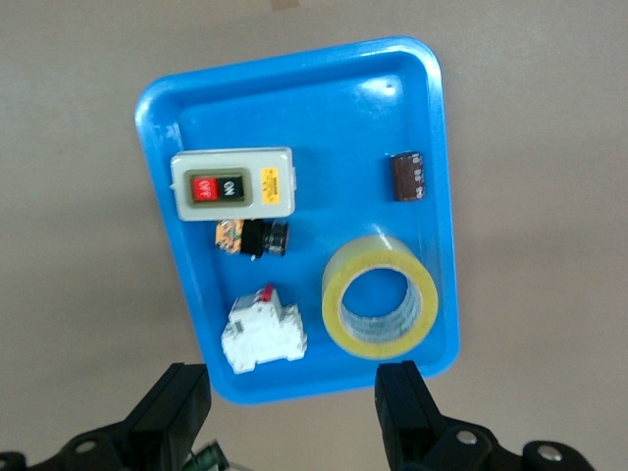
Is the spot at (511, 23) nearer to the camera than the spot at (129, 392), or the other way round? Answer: The spot at (511, 23)
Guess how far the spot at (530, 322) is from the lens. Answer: 42 cm
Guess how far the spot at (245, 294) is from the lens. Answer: 40 cm
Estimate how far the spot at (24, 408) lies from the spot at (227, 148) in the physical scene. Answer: 39 cm
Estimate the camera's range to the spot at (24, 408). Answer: 44 cm
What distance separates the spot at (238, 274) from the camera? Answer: 40 cm
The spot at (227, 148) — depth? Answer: 36 cm
